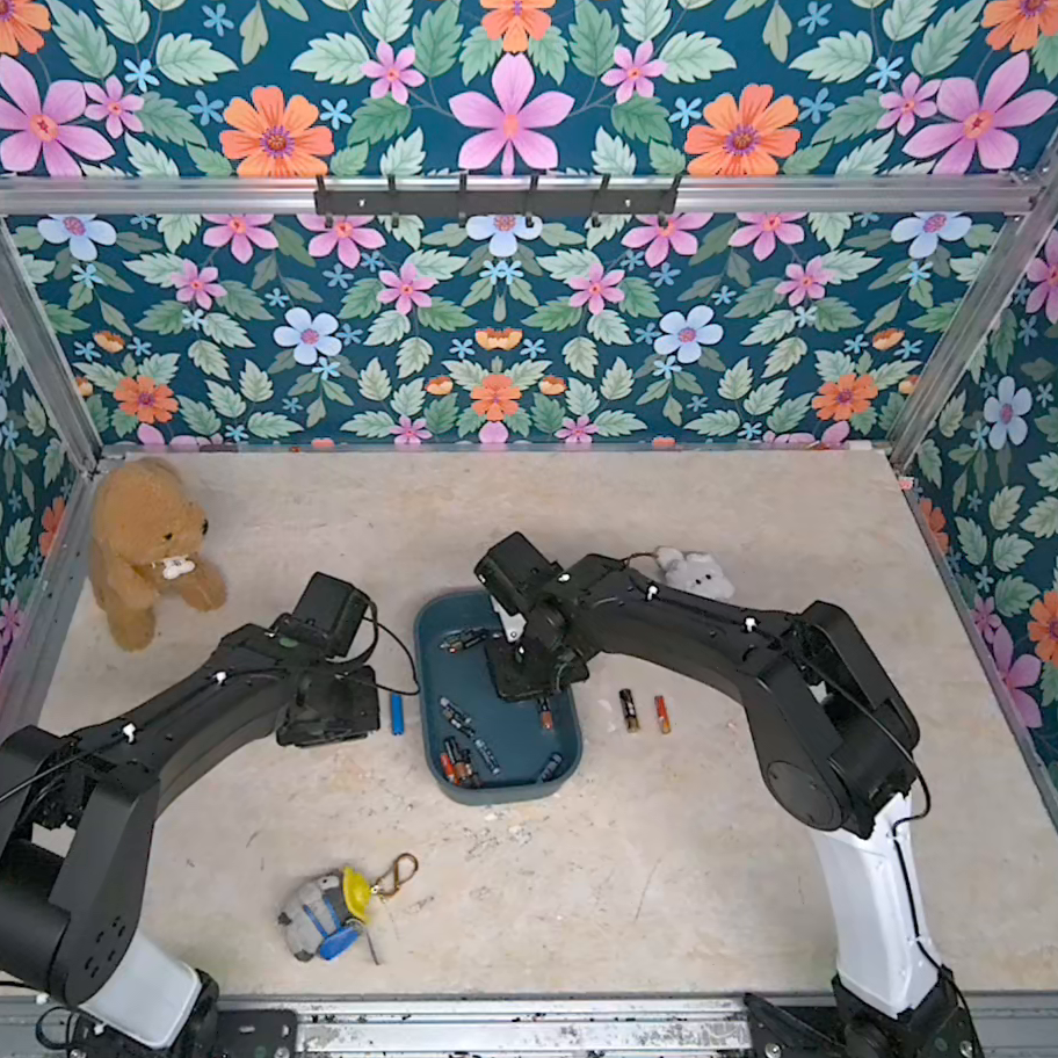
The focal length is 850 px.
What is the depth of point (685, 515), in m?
1.155
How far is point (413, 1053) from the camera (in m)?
0.766
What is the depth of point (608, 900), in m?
0.842
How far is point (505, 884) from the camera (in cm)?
85.5
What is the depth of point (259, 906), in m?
0.833
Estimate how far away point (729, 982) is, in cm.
79.8
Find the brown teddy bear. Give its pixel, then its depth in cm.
(147, 533), 91.1 cm
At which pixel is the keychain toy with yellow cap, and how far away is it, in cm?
(323, 914), 78.6 cm
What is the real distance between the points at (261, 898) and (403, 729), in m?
0.224
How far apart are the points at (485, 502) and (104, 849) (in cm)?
78.6
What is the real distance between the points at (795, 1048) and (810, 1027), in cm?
2.4
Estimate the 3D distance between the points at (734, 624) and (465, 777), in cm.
41.3
